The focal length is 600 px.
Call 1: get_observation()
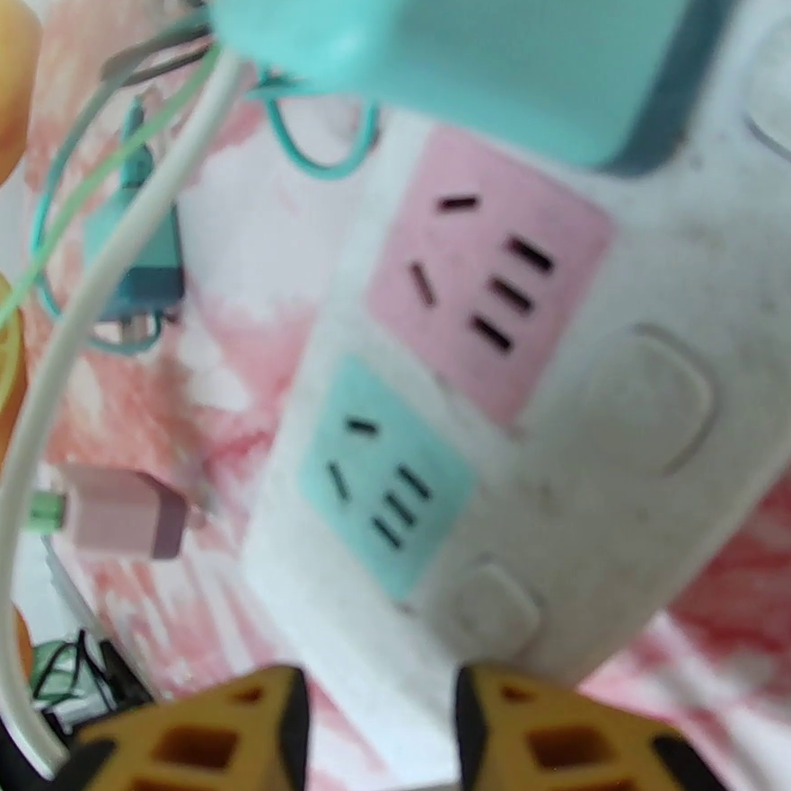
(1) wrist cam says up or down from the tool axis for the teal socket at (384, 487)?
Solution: up
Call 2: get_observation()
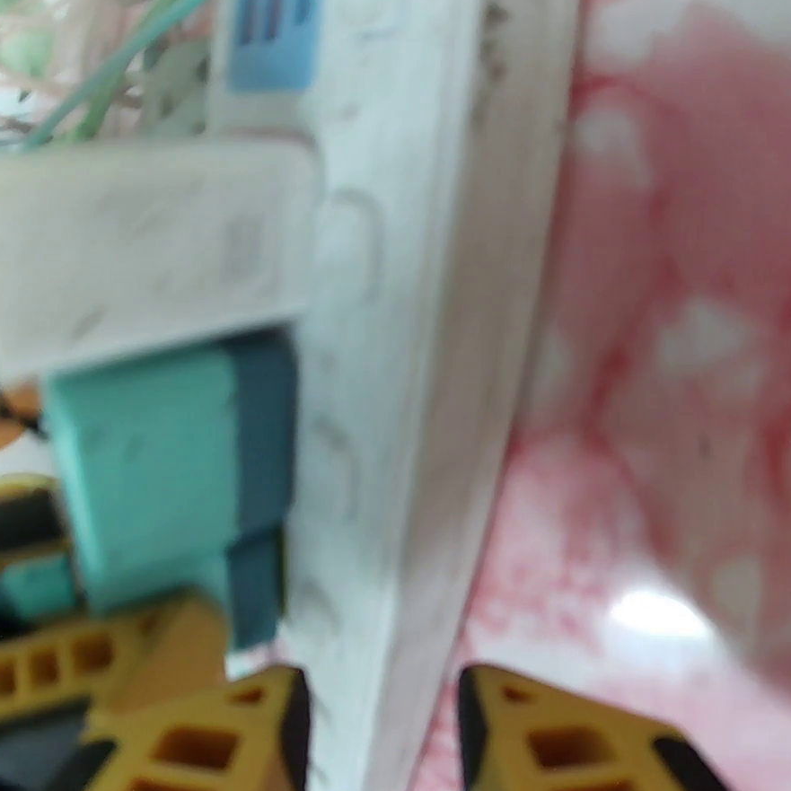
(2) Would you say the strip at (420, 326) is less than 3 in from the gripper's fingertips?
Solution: yes
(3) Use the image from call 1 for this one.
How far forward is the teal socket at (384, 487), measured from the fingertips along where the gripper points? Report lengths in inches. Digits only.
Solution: 1.1
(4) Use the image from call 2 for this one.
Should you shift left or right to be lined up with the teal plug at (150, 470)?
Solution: left
